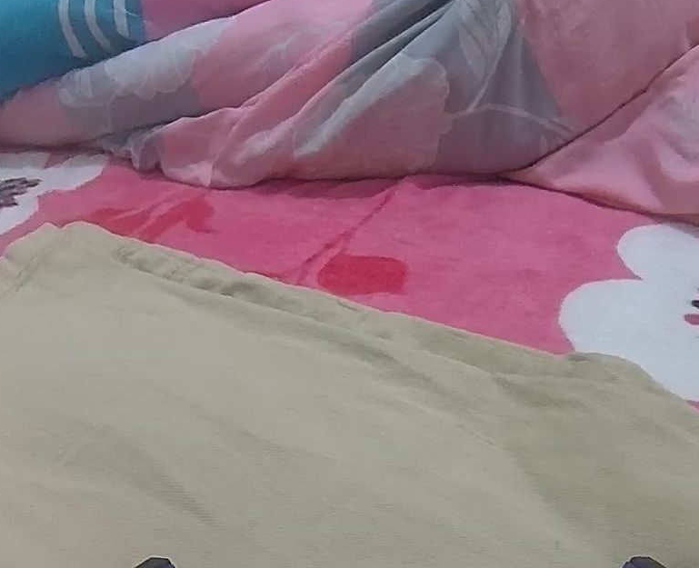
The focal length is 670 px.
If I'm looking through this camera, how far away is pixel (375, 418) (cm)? 18.4 cm, roughly.
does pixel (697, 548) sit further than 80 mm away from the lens yes
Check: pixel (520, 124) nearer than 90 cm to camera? yes
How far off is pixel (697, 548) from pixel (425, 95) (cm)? About 32.8 cm.
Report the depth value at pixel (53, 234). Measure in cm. Roughly 28.1 cm from the viewpoint.
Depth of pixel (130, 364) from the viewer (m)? Its depth is about 0.211 m.
